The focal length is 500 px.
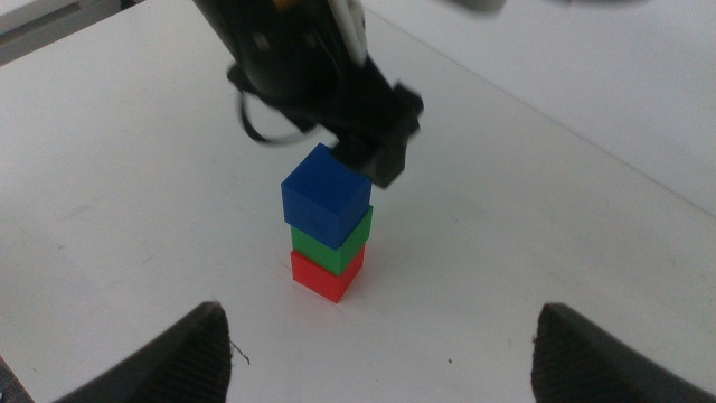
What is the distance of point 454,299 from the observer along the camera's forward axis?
0.485 metres

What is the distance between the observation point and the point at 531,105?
2.168ft

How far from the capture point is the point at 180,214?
1.716 feet

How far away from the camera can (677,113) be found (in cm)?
53.9

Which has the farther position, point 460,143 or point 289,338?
point 460,143

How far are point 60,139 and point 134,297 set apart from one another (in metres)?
0.231

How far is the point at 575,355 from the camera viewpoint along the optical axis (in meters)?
0.099

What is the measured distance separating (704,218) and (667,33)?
0.213 m

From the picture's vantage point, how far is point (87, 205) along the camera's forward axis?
0.521m

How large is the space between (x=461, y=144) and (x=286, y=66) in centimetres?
41.8

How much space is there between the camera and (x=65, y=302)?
45.8cm

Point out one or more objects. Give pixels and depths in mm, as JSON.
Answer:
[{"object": "red cube", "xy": [326, 274], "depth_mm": 442}]

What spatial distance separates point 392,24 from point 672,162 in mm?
412

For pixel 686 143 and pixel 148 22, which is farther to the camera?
pixel 148 22

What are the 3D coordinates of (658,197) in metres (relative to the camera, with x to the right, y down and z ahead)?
(0.351, -0.007, 0.580)

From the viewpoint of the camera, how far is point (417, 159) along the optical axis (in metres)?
0.591

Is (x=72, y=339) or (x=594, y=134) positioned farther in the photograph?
(x=594, y=134)

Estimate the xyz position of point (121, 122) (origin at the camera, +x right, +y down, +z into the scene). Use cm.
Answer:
(-26.8, -9.5, 59.5)
